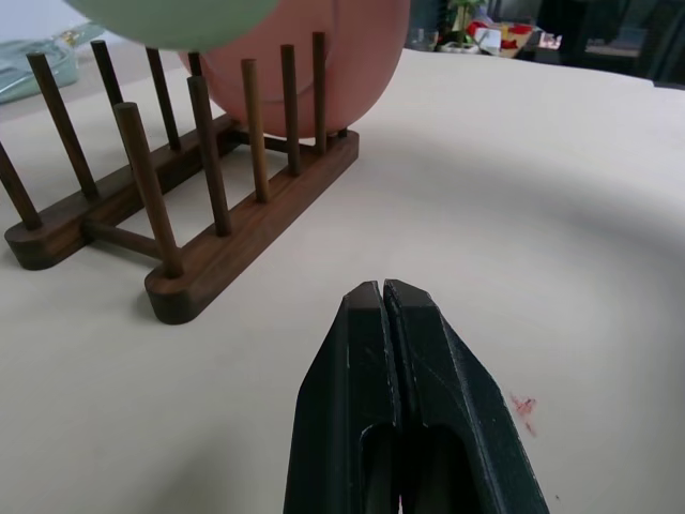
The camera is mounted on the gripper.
- Please tell me the depth of point (14,228) as seen from the camera. (Unit: centimetres) Reply in plain English.
- The picture puts point (14,228) at a depth of 22cm.
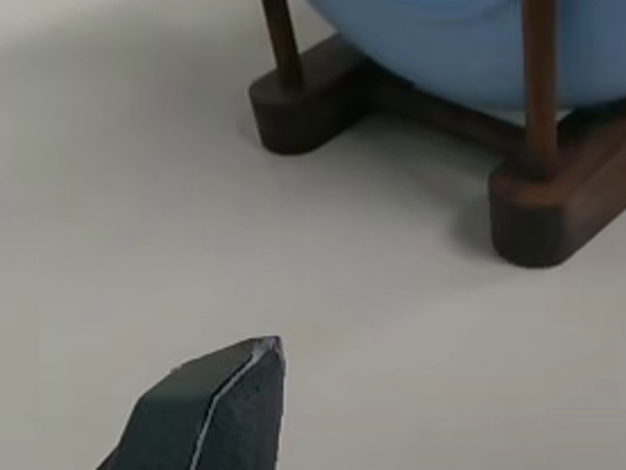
- Please tell me the depth of point (407,221) as seen from the camera. (Unit: centimetres) Reply in plain English.
- The picture puts point (407,221) at a depth of 24cm.
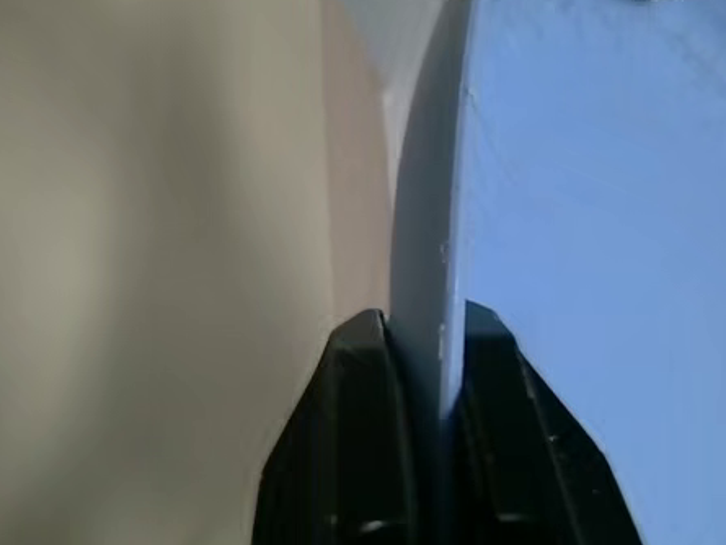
- Please tell me the depth of point (669,224) as seen from the camera. (Unit: centimetres) Reply in plain English.
- The picture puts point (669,224) at a depth of 15cm.
